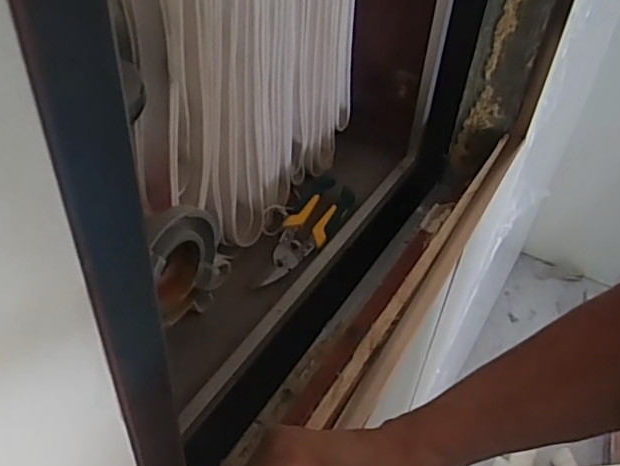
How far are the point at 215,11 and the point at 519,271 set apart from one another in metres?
1.498

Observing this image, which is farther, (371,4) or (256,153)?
(371,4)

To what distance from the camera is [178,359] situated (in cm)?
60.7

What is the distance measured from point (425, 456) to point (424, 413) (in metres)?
0.036

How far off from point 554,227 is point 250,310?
1.290 metres

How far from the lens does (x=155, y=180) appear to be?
508 millimetres

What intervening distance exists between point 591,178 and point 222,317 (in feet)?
4.237

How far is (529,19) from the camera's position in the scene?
65.8cm

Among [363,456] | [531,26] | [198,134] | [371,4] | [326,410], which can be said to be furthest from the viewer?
[371,4]

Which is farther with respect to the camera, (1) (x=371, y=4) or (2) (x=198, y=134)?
(1) (x=371, y=4)

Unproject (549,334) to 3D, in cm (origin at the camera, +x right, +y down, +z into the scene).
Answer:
(16.7, 7.1, 41.3)

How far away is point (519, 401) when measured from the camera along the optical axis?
385mm

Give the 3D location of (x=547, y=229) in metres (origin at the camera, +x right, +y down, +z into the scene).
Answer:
(0.683, -0.010, 1.702)

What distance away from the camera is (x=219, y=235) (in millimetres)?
674

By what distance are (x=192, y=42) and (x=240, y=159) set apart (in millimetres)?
181

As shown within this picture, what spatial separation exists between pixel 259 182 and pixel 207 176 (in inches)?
4.46

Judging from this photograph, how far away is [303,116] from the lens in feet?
2.427

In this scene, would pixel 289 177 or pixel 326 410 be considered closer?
pixel 326 410

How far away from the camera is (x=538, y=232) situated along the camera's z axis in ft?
5.619

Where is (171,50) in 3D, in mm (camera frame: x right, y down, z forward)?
(-111, -146, 470)

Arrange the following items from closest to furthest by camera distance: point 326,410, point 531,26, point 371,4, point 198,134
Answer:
point 326,410
point 198,134
point 531,26
point 371,4

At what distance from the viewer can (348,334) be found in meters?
0.633

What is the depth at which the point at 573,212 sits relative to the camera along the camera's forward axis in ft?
5.436
